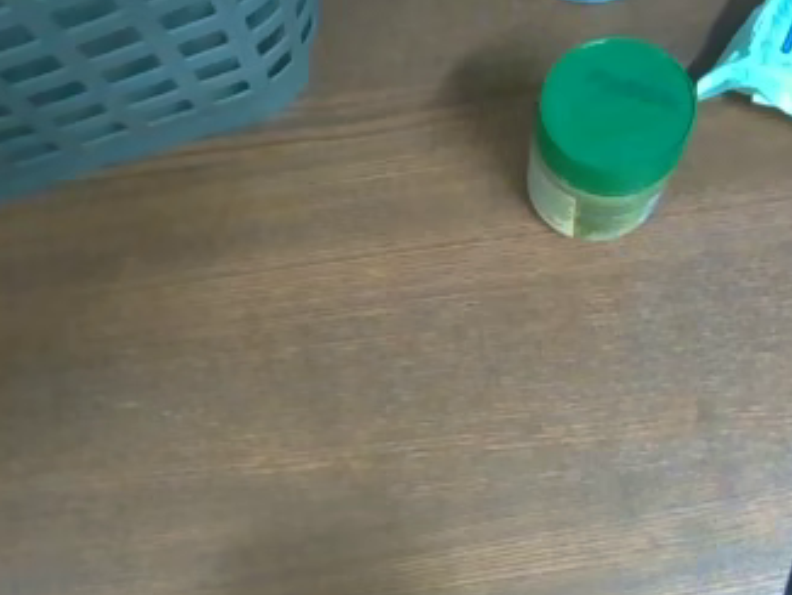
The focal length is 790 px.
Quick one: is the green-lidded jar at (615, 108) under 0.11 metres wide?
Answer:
yes
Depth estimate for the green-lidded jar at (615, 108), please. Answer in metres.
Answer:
Approximately 0.337 metres.
